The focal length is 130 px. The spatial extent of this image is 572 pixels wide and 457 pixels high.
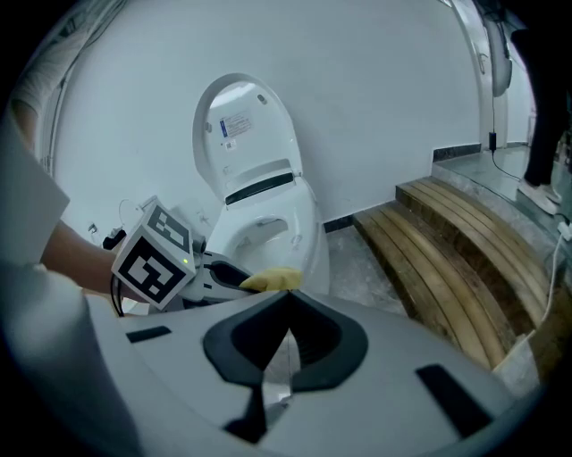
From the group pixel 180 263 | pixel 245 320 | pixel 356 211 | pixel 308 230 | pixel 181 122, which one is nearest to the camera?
pixel 245 320

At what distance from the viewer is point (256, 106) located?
0.432m

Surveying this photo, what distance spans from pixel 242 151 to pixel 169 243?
536 millimetres

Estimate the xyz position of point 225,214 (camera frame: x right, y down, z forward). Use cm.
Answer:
(-25.6, -4.7, 52.3)

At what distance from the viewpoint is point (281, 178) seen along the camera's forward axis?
487 mm

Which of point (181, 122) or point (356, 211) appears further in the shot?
point (356, 211)

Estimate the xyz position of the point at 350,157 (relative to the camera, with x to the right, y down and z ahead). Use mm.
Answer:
(338, -371, 646)

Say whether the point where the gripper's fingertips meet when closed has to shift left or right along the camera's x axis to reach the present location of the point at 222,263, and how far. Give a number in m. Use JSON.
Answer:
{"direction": "left", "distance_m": 0.094}

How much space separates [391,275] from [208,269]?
66.6cm

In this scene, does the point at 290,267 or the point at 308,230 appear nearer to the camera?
the point at 290,267

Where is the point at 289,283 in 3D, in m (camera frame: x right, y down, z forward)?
(0.001, 0.080, 0.179)

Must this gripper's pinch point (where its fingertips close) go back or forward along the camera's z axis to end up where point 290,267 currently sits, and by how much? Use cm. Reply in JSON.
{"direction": "forward", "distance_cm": 14.6}

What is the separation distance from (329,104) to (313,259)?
695 mm

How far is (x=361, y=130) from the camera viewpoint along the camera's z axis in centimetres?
56.4

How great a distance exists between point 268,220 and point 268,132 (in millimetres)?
353

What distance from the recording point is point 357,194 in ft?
2.513

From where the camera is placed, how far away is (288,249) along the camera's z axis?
29.3 cm

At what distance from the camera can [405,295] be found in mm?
393

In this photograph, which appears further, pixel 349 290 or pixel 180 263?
pixel 349 290

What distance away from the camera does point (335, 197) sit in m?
0.778

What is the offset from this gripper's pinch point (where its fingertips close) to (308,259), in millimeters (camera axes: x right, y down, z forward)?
(47, 11, 147)

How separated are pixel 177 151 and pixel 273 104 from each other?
0.574 meters

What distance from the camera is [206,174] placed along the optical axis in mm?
514

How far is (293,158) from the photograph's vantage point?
1.629ft

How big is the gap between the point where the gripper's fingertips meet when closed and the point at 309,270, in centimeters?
15.5

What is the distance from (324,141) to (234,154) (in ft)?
1.437

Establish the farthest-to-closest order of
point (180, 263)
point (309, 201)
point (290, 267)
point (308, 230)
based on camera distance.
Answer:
point (309, 201) → point (308, 230) → point (290, 267) → point (180, 263)
